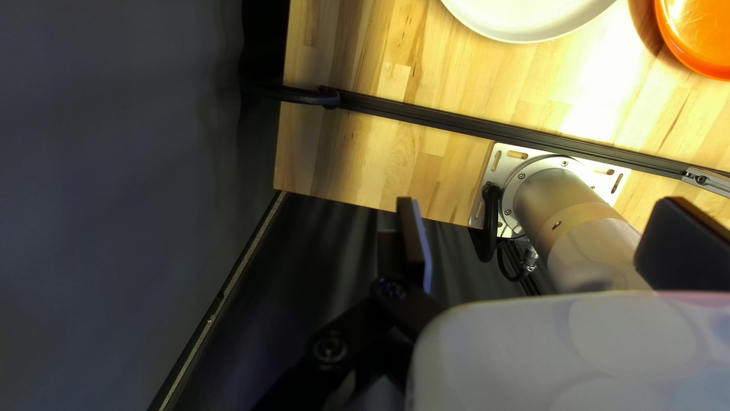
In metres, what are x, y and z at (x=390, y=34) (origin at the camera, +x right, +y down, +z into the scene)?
(0.031, -0.215, 0.481)

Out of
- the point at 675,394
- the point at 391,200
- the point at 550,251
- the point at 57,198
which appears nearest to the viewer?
the point at 675,394

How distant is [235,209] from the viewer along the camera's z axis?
0.75 meters

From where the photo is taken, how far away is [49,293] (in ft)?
1.12

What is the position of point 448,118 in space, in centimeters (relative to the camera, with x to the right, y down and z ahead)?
(10.9, -12.4, 51.8)

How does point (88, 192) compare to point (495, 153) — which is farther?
point (495, 153)

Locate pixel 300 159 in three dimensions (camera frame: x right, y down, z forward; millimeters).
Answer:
(-86, -77, 557)

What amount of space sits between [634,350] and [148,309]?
0.56 metres

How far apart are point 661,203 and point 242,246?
0.79 metres

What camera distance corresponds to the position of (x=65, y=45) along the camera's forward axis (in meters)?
0.30

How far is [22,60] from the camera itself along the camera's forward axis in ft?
0.88

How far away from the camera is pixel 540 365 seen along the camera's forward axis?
0.218 ft

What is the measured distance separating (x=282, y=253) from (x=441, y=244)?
36.8 cm

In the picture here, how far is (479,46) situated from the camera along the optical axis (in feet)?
1.58

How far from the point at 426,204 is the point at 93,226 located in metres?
0.40

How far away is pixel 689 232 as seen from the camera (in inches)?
4.99

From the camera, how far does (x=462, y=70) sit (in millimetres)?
495

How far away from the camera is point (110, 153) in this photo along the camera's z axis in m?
0.38

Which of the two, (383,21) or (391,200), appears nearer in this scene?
(383,21)

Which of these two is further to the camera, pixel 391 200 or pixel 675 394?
pixel 391 200

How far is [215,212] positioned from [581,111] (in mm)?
549

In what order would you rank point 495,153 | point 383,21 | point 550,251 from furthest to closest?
point 495,153, point 383,21, point 550,251

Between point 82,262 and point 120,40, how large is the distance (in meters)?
0.20
